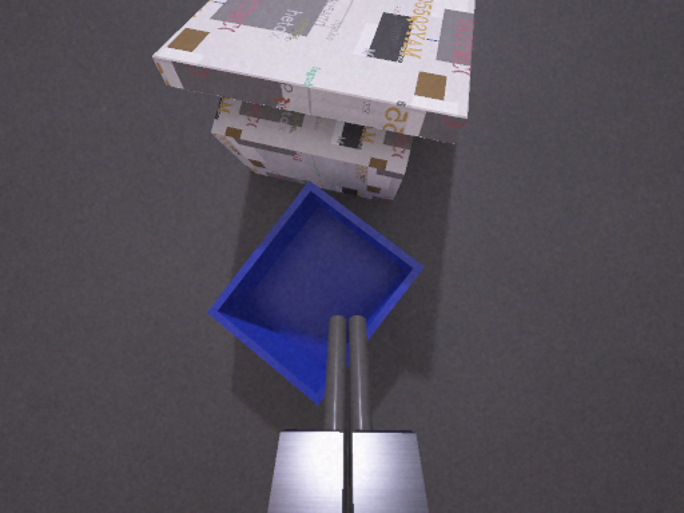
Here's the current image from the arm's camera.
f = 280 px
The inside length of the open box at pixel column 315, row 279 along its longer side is 2.9 in.
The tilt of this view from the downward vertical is 5 deg.
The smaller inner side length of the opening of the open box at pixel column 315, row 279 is 2.4 in.
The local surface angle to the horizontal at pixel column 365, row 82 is 25 deg.
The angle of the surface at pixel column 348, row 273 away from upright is 90 deg.
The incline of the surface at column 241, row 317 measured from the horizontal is 90 deg.
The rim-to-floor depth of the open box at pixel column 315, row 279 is 1.2 in.
